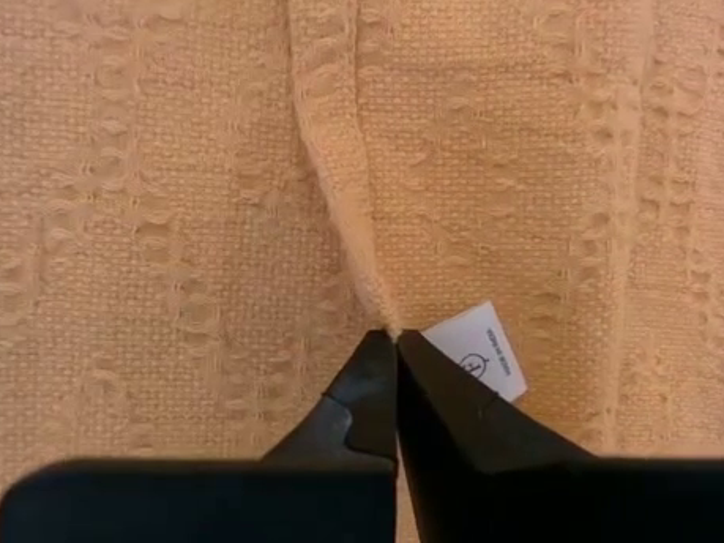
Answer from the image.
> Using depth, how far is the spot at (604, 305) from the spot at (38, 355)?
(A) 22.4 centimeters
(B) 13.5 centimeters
(B) 13.5 centimeters
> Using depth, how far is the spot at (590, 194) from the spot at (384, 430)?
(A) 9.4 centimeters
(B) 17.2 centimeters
(A) 9.4 centimeters
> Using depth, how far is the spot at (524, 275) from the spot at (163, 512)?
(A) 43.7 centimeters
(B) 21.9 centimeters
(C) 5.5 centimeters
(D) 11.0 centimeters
(D) 11.0 centimeters
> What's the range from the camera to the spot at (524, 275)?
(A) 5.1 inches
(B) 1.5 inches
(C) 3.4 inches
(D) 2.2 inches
(A) 5.1 inches
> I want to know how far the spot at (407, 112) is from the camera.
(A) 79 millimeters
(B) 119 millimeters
(B) 119 millimeters
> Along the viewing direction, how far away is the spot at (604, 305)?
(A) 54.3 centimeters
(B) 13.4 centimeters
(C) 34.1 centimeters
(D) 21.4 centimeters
(B) 13.4 centimeters
